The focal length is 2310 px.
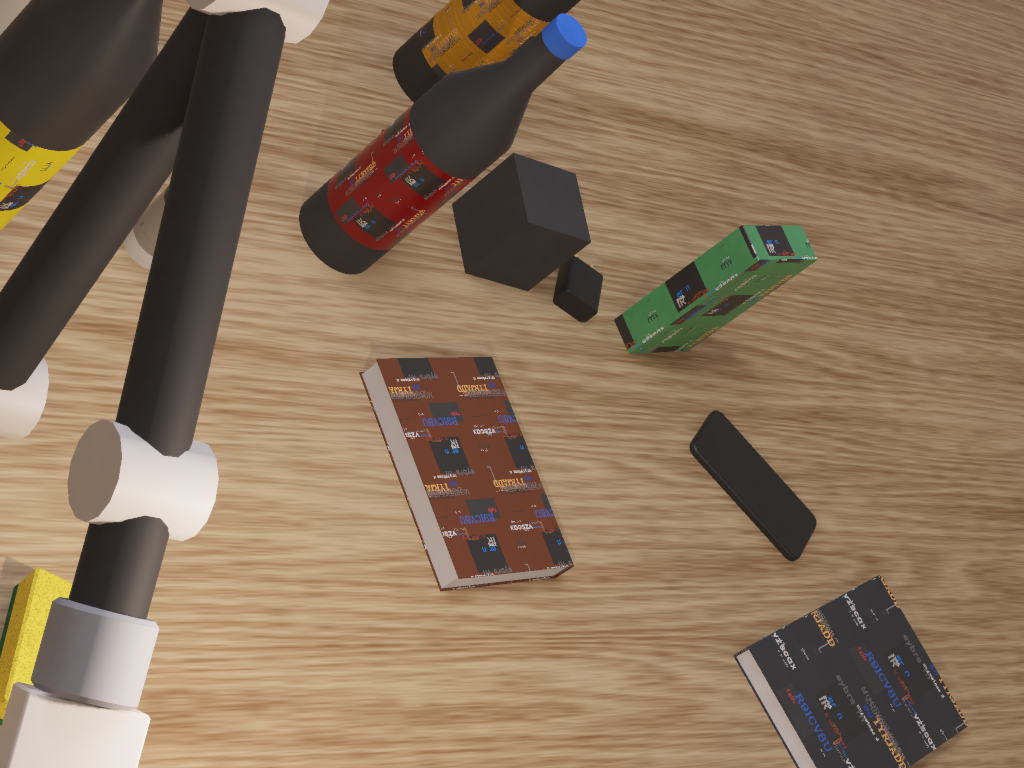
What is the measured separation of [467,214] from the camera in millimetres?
2016

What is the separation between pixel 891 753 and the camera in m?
2.035

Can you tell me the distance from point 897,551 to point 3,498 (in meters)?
0.979

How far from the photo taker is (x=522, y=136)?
2156mm

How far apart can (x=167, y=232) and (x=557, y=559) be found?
28.50 inches

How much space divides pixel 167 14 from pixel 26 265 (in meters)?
0.647

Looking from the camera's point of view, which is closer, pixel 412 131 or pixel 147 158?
pixel 147 158

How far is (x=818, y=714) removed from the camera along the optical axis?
1995 millimetres

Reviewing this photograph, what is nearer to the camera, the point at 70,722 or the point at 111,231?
the point at 70,722

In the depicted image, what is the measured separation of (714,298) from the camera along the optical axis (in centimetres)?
204.6

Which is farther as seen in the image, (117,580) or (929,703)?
(929,703)

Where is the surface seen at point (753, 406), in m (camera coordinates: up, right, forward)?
(-0.021, 0.228, 2.188)

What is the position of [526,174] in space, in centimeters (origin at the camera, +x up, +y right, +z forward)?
(17.9, 1.2, 197.9)

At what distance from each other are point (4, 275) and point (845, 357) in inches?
38.34

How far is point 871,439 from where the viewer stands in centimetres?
229.3

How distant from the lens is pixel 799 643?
202.6 centimetres

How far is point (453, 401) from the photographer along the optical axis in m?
1.874
